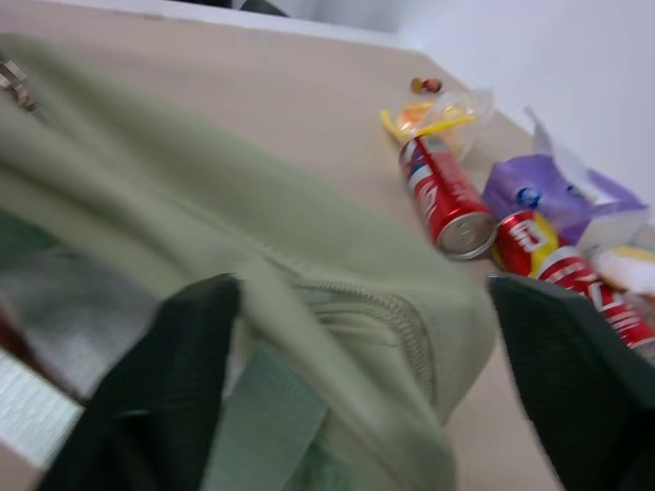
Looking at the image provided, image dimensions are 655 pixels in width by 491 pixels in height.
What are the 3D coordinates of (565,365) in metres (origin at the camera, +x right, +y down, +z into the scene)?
(0.041, 0.021, 0.073)

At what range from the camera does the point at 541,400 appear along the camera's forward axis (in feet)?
0.260

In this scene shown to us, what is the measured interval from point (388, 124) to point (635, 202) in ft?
0.912

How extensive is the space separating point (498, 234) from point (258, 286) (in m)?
0.324

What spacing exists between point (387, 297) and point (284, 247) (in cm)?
3.5

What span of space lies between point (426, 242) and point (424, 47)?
657mm

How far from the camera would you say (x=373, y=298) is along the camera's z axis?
11.0 centimetres

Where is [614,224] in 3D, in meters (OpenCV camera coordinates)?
(0.259, -0.019, 0.377)

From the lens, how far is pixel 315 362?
0.304 ft

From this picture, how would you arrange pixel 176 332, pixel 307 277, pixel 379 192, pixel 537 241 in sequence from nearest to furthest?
pixel 176 332
pixel 307 277
pixel 537 241
pixel 379 192

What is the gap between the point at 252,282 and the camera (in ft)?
0.324

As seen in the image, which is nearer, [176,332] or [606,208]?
[176,332]

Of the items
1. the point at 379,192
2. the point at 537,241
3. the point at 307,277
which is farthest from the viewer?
the point at 379,192

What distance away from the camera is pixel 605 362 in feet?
0.212

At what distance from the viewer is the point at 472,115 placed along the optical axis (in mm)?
403

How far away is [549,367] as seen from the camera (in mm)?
77

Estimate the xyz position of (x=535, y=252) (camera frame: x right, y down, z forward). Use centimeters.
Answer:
(17.2, 0.6, 34.5)

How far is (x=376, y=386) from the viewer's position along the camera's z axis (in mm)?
92

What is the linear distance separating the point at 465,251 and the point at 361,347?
1.002 ft

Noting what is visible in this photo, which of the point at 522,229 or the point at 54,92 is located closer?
the point at 54,92

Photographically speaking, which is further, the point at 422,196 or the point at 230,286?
the point at 422,196

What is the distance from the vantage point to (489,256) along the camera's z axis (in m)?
0.385

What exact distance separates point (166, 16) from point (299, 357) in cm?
75.9
